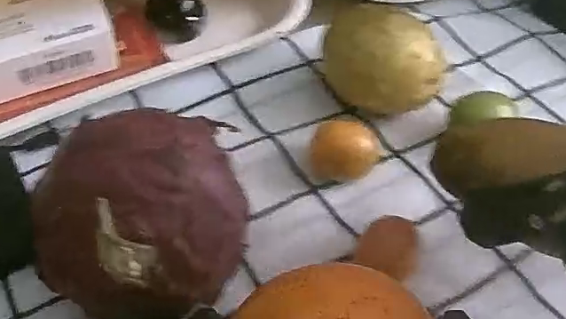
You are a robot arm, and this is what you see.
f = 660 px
camera-to-yellow-green fruit at 382,64 distance ... 30 cm
measured depth of the white tray at 255,0 ... 39 cm
the yellow-green fruit at 382,64 grasp width ... 6 cm
